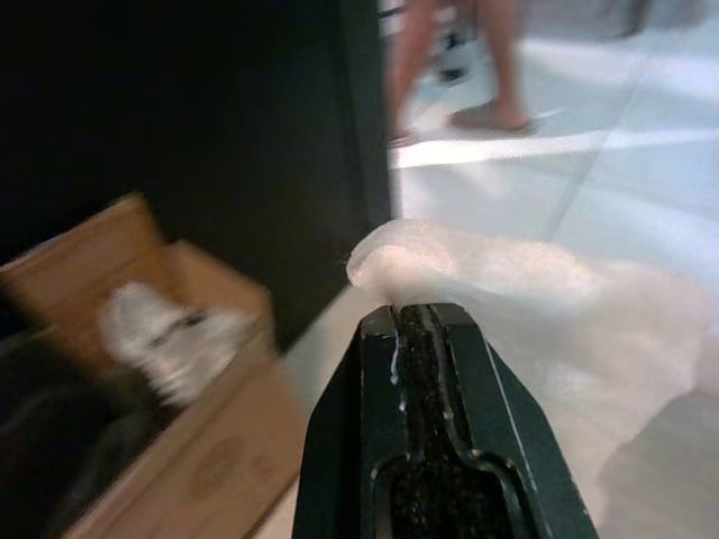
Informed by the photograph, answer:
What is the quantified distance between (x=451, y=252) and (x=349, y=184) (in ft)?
2.61

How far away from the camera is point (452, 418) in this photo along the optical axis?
6.2 centimetres

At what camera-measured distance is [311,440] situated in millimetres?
66

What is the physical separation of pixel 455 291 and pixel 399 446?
4.9 centimetres

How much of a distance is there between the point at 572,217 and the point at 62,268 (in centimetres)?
104.8

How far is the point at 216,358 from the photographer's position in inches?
18.31

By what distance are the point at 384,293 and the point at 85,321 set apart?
503 millimetres

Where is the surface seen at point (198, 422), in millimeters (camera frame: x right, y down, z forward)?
(-162, 149, 454)

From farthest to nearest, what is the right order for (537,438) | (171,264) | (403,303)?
(171,264)
(403,303)
(537,438)

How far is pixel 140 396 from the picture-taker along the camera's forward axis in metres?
0.47

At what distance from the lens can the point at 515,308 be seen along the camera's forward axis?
0.11 m

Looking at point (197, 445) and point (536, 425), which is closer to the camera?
point (536, 425)

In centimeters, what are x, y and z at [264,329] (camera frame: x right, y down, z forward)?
(-10.5, 6.1, 49.2)

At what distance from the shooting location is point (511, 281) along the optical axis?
4.21 inches

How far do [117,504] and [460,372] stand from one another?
1.432 feet

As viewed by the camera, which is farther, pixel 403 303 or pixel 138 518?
pixel 138 518

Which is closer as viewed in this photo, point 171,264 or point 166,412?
point 166,412

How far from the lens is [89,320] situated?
1.644ft

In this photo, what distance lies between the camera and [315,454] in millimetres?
64

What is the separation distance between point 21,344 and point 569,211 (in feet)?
3.61

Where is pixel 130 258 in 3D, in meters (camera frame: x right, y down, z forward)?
(-0.260, -0.016, 0.514)

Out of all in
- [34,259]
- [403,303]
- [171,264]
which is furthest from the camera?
[171,264]

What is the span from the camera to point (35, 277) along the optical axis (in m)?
0.44
